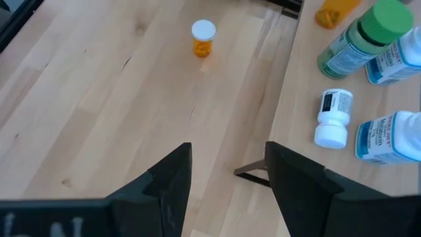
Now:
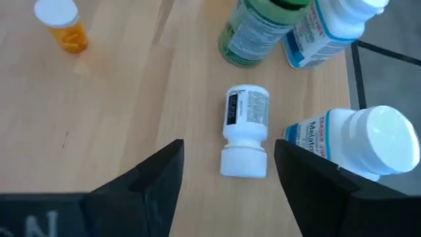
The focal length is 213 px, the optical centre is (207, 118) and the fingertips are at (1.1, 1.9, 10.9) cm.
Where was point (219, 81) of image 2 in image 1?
[315, 86]
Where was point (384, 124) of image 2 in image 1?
out of view
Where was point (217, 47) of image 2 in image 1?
[316, 63]
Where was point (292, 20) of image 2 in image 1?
[378, 51]
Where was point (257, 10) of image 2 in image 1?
[354, 44]
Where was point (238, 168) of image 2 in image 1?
[327, 138]
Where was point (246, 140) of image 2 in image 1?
[335, 121]
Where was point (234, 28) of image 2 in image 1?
[334, 53]
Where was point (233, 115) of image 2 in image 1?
[327, 106]
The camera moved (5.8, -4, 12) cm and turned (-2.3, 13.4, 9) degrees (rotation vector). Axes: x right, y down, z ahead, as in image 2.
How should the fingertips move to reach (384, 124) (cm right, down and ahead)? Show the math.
Match in image 1: out of view, so can't triangulate
Depth by eye ≈ 11.6 cm
Right of the camera ≈ 9.8 cm
Down from the camera ≈ 0.3 cm
Offset = (right, down, depth) - fingertips = (9.8, 0.3, 11.6) - (1.1, 1.9, 10.9) = (8.7, -1.6, 0.7) cm
If I closed now, would that point be between the fingertips? no
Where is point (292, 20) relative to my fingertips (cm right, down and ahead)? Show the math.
Match in image 1: (378, 51)
Lens distortion: small
Without the rotation = (378, 51) rotated by (2.3, -13.4, -9) degrees = (299, 32)
Disparity in y = 32 - 20 = 12 px
Pixels from centre = 32 - 118 = -86 px
Depth = (focal length * move down - pixels from centre * move ahead) / disparity = (213 * (-4) - (-86) * 12) / 12 = (-852 - (-1032)) / 12 = 180 / 12 = 15.0 cm
Right of the camera = (x - centre x) * depth / focal length = (292 - 207) * 15.0 / 213 = 6.0 cm
Down from the camera = (y - centre y) * depth / focal length = (20 - 118) * 15.0 / 213 = -6.9 cm
Offset = (right, down, depth) - fingertips = (6.0, -6.9, 15.0) - (1.1, 1.9, 10.9) = (4.9, -8.8, 4.1) cm
If I closed now, would that point be between the fingertips? no
